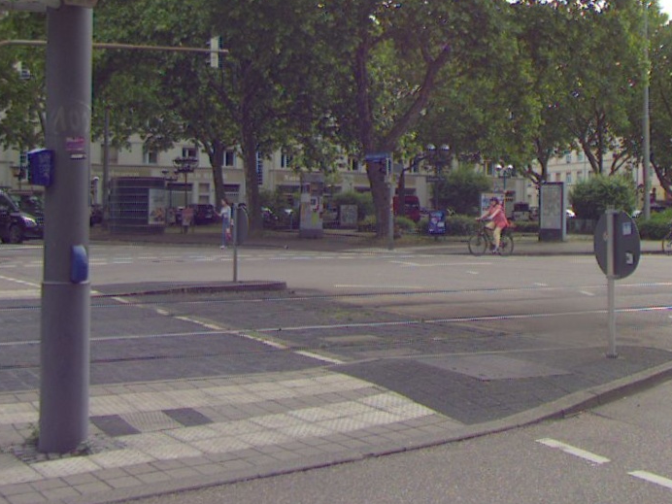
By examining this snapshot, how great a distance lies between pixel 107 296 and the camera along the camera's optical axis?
13.5 m

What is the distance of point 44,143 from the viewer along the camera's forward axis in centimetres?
508

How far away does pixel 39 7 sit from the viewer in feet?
16.6

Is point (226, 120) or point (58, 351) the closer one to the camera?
point (58, 351)

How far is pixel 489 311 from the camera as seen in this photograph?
40.7ft

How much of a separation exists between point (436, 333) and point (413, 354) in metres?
1.59

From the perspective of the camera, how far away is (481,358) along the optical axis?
26.2ft

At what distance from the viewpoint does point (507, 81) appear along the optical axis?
4350 centimetres

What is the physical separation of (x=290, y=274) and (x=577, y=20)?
25.2 m

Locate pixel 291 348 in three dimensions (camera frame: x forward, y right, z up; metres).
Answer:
(9.13, -0.42, -0.87)

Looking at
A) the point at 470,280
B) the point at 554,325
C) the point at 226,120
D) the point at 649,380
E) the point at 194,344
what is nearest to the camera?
the point at 649,380

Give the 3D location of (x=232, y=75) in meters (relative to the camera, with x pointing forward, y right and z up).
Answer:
(51.65, -5.65, 9.29)

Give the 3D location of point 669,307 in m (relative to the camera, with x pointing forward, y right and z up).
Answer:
(12.92, 4.43, -0.69)

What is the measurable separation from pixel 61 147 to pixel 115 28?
35.9 metres

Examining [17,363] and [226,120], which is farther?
[226,120]

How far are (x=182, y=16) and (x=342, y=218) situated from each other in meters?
21.0

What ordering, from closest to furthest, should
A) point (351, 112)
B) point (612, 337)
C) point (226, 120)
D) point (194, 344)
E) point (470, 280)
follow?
point (194, 344) → point (612, 337) → point (470, 280) → point (351, 112) → point (226, 120)

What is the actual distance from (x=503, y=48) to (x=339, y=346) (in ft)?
79.5

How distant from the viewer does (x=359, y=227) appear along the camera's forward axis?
156 ft

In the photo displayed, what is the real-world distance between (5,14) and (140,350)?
4.45 metres

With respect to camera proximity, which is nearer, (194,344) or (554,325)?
(194,344)

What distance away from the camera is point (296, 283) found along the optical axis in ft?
52.9

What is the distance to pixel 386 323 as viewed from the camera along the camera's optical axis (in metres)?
11.2
